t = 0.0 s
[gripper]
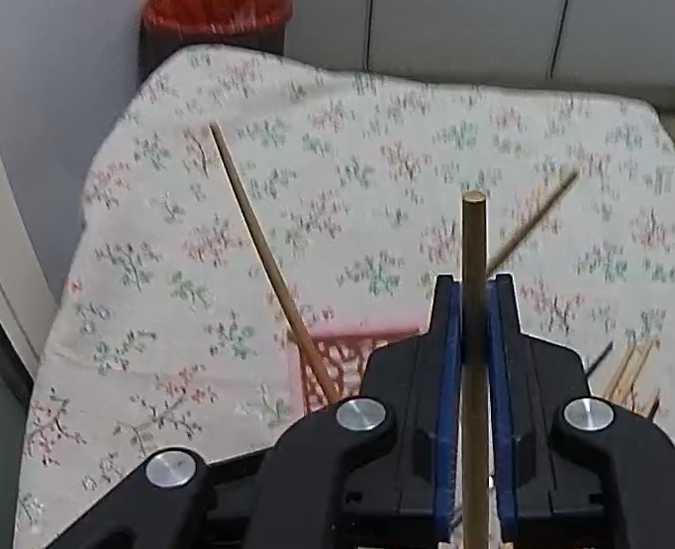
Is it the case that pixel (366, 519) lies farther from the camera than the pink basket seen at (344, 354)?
no
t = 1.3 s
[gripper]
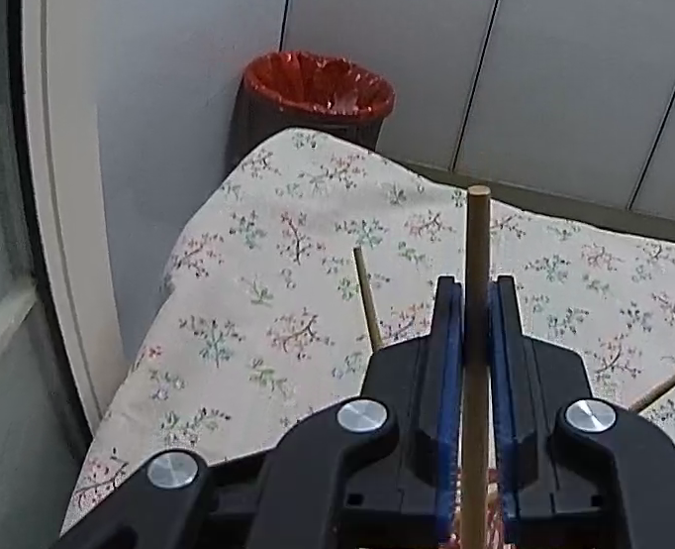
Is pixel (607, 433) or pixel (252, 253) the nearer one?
pixel (607, 433)
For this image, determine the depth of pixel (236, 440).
42.0 cm
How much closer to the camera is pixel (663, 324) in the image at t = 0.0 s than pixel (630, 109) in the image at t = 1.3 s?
61.8 cm
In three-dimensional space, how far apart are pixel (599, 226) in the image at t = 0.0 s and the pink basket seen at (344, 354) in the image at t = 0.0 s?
31.3 cm
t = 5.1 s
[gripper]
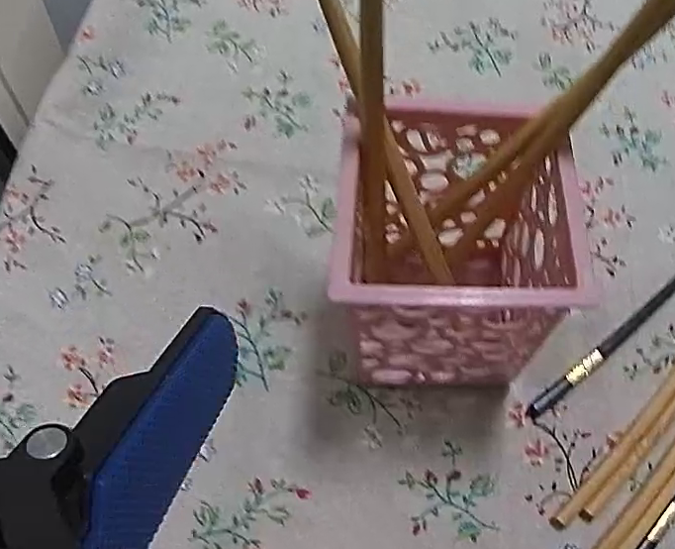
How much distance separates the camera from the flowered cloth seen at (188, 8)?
34.7 cm
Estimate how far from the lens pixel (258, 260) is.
28.2 cm
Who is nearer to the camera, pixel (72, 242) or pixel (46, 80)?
pixel (72, 242)
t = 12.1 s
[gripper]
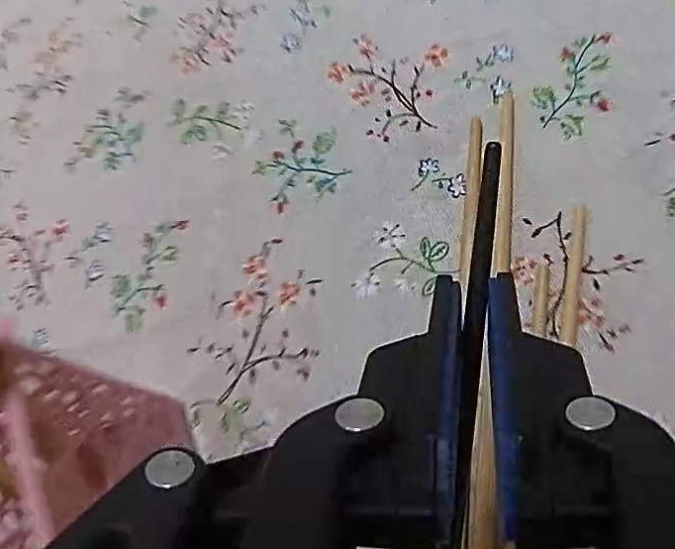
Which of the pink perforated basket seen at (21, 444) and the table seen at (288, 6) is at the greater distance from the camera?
the table
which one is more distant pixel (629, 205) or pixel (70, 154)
pixel (70, 154)
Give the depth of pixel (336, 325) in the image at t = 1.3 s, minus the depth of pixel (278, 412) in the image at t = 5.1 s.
26.8 cm
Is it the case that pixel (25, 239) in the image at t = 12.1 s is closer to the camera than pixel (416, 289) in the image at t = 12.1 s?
no
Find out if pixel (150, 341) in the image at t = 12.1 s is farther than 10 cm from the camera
yes
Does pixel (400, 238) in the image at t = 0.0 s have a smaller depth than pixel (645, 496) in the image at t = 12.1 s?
no
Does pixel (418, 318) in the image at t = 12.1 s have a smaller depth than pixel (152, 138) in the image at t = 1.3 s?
yes
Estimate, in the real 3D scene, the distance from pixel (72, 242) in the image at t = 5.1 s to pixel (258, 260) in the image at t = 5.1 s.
9.6 cm
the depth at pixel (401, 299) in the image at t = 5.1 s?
16.5 cm
